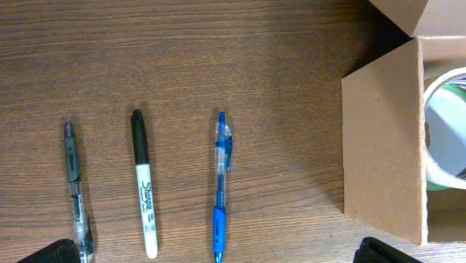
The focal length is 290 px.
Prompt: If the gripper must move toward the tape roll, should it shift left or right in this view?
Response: Right.

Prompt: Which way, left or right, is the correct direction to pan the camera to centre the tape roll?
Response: Right.

